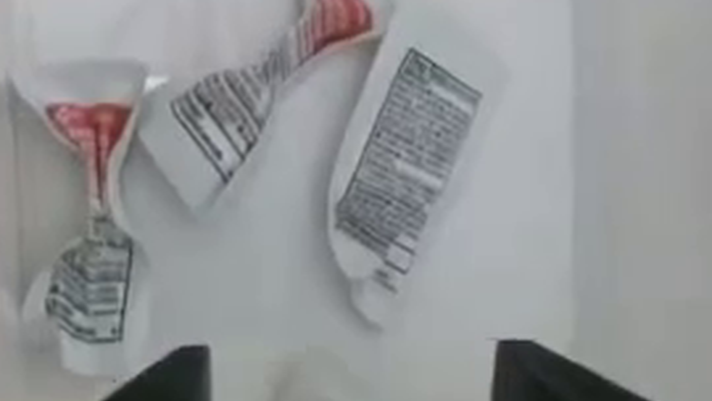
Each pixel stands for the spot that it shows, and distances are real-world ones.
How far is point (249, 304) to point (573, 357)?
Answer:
8.0cm
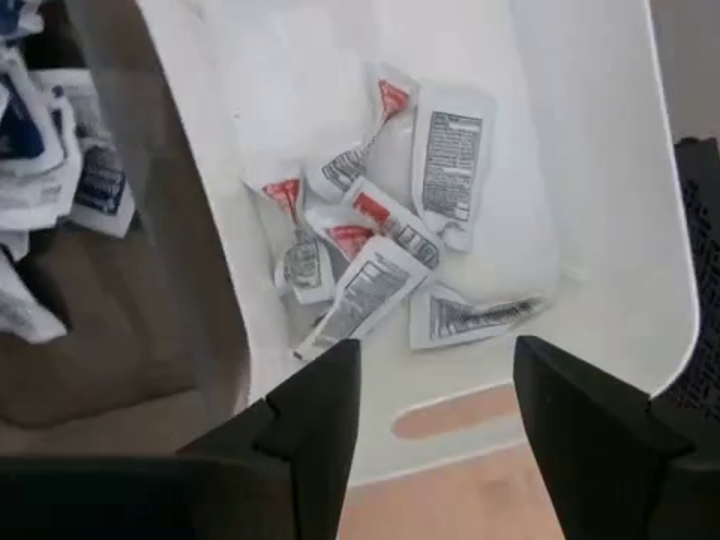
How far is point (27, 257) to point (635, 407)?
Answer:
23.0cm
